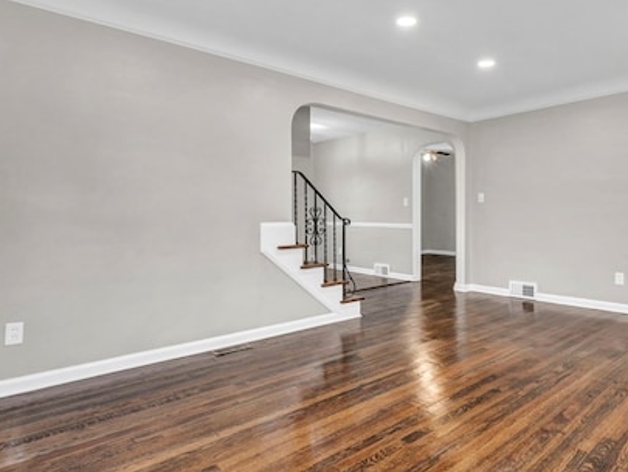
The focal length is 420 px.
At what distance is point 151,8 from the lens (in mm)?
3131

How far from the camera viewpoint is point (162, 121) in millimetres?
3382

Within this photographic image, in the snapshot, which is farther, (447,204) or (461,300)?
(447,204)

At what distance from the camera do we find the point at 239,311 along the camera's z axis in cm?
377

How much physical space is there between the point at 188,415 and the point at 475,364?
6.25 ft

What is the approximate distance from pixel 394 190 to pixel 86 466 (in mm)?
5819

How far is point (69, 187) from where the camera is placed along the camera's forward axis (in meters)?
3.06

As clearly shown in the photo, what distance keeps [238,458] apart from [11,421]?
1.38m

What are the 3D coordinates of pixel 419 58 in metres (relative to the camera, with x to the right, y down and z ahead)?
(1.01, -1.68, 3.81)

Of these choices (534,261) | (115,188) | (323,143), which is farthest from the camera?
(323,143)

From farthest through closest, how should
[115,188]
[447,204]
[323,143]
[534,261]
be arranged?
[447,204]
[323,143]
[534,261]
[115,188]

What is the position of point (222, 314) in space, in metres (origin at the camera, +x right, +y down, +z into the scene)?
(-0.72, 0.64, 3.68)

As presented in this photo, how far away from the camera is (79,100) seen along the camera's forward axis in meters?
3.09

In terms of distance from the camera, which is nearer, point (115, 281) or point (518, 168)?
point (115, 281)

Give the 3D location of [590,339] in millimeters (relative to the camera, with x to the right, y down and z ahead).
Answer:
(2413, 899, 3382)

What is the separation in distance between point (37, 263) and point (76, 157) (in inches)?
28.5

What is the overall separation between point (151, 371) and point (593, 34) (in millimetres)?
4279

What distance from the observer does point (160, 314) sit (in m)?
3.41

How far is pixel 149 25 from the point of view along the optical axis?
10.8 ft

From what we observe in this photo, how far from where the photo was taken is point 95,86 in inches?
124

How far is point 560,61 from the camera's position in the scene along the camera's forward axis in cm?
368

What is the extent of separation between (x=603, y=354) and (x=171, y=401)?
308cm

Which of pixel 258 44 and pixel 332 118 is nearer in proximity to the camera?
pixel 258 44
